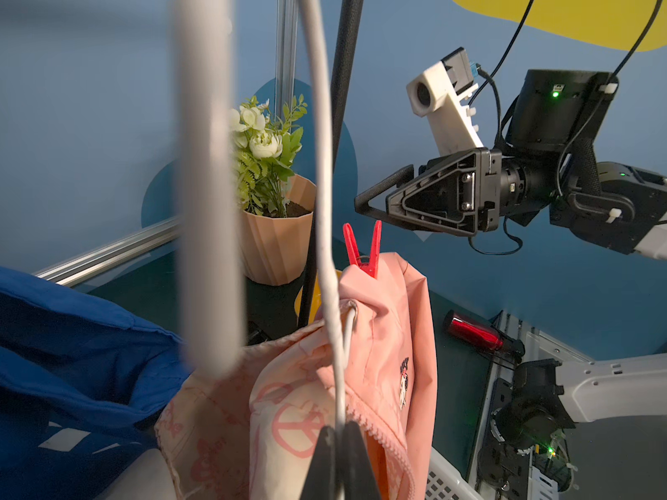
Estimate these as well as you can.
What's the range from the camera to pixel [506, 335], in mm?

It's about 606 millimetres away.

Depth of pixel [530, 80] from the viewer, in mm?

Pixel [530, 80] sits about 261 millimetres away.

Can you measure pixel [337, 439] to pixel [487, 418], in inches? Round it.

Straight line: 21 inches.

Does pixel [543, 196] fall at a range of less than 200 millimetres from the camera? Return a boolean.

false

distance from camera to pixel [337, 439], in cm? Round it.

Its depth is about 8 centimetres.

